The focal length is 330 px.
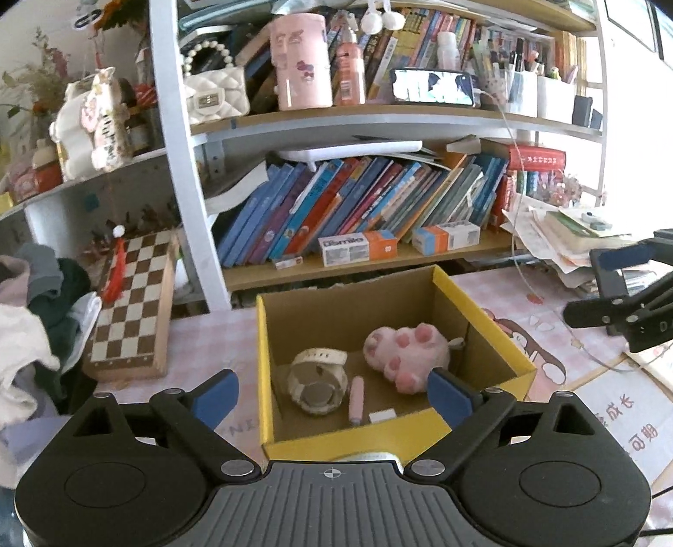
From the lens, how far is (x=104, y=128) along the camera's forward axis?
0.380 m

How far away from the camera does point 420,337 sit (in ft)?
1.150

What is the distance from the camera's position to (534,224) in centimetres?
59.7

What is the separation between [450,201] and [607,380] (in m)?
0.473

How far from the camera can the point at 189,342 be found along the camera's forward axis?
49.6 centimetres

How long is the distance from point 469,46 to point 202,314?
29.66 inches

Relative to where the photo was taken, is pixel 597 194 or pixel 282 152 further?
pixel 597 194

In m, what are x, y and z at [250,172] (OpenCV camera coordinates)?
(-0.145, -0.174, 0.523)

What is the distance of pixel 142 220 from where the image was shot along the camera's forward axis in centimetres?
65.7

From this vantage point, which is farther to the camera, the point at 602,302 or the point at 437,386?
the point at 602,302

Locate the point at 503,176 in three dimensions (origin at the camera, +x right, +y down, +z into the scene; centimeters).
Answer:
(38.1, -22.6, 65.2)

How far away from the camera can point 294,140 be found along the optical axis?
708mm

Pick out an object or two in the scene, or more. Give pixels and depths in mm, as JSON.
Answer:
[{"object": "brown-and-white chequered board", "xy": [135, 307], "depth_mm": 444}, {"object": "brown cardboard box", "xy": [482, 319], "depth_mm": 318}, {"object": "pink plush toy", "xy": [405, 349], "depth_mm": 358}, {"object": "cream watch", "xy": [318, 379], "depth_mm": 339}]

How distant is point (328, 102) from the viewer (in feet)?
1.534

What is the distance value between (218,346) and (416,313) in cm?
30.8

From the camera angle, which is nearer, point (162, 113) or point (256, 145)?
point (162, 113)

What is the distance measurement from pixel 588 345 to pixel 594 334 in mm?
39

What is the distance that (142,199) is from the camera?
708 mm
